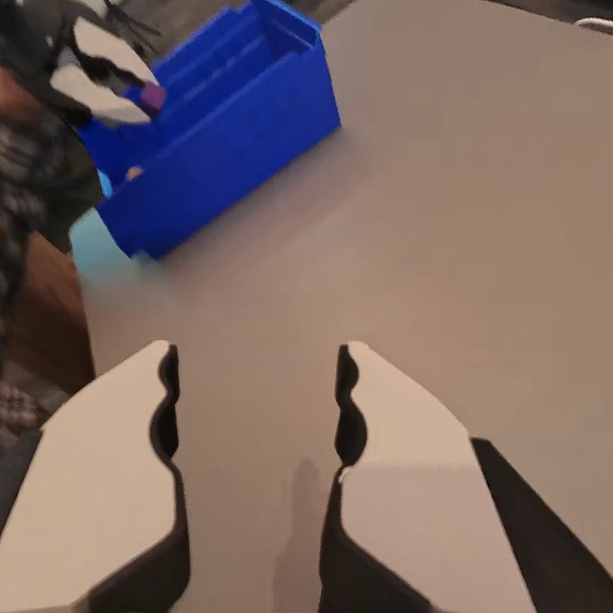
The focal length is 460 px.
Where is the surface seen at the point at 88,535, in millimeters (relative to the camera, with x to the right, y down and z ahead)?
(-33, 35, 63)

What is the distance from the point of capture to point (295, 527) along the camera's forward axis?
303 mm

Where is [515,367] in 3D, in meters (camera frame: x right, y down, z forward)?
(0.136, 0.045, 0.319)

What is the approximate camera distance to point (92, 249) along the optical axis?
652mm

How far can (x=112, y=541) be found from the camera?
0.204 ft

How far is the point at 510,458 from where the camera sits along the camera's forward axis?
28.4 centimetres

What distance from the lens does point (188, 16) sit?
138.00 inches

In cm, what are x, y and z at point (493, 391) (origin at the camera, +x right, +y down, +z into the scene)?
(12.1, 6.0, 31.4)

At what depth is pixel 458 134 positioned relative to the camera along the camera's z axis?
0.48m

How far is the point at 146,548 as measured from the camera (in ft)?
0.20

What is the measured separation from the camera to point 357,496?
0.07 m

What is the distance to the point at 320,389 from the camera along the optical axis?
1.201ft
